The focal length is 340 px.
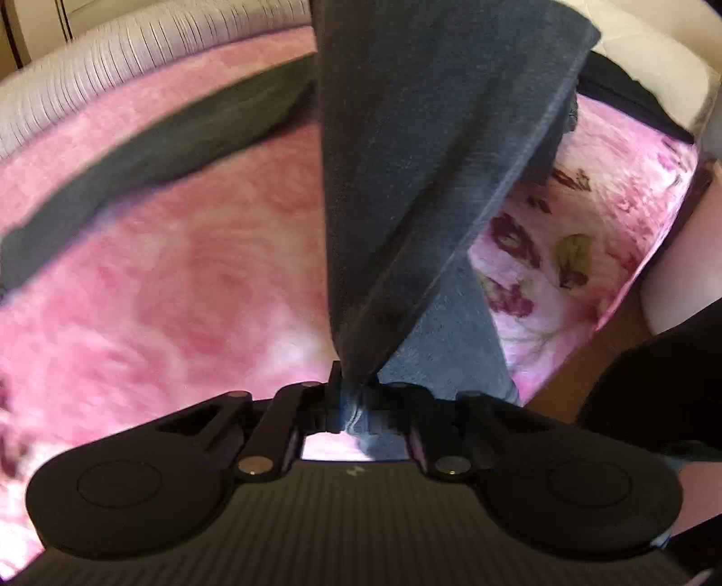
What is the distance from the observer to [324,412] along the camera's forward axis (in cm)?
10.6

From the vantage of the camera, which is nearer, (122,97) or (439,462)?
(439,462)

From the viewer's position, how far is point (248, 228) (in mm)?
253

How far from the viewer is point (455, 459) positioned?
62mm

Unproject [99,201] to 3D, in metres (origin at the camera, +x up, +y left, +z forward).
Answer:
(0.097, 0.285, 0.269)

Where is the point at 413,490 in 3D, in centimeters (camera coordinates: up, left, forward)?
(-3.8, -1.0, 5.4)

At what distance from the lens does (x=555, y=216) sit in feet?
0.909

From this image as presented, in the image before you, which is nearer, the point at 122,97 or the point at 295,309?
the point at 295,309

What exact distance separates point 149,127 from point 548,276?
0.495 m

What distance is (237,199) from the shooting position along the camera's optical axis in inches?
10.57

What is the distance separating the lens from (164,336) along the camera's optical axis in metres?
0.202

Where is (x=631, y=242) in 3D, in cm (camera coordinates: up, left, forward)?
(5.3, -29.2, 27.3)

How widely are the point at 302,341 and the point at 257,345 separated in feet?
0.096

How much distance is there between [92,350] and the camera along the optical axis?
190 millimetres

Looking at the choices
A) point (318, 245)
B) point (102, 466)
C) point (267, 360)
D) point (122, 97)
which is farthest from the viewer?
point (122, 97)

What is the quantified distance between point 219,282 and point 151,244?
8.3 cm

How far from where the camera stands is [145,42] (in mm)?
443

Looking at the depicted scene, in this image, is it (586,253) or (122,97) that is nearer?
(586,253)

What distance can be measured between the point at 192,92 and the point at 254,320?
1.401ft

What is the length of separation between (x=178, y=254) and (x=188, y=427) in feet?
0.656

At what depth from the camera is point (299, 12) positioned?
604 mm

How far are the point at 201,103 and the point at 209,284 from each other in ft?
1.034

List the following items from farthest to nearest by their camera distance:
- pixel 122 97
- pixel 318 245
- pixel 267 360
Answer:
pixel 122 97, pixel 318 245, pixel 267 360
